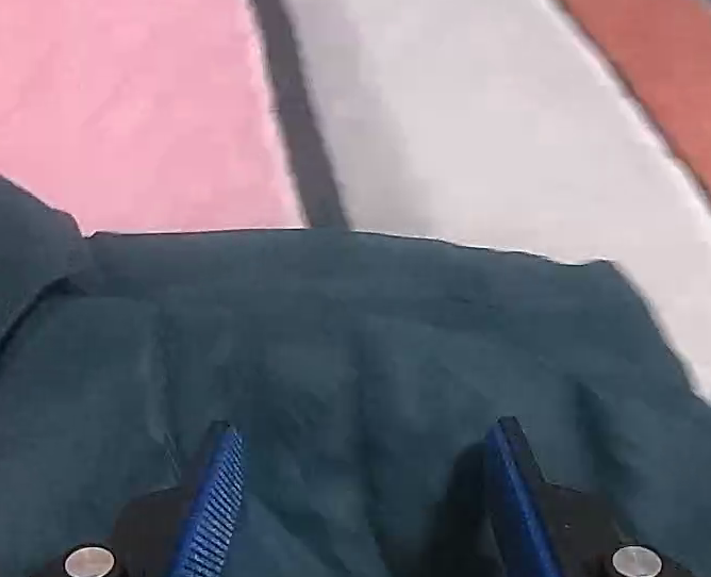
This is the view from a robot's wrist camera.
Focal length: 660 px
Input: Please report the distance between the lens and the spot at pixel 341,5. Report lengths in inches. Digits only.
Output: 18.8
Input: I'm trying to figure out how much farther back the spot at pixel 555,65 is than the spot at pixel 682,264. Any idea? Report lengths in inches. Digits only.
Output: 4.0
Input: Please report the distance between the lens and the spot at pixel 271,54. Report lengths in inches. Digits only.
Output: 16.4
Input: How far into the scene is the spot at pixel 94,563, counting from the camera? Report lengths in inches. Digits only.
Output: 2.9
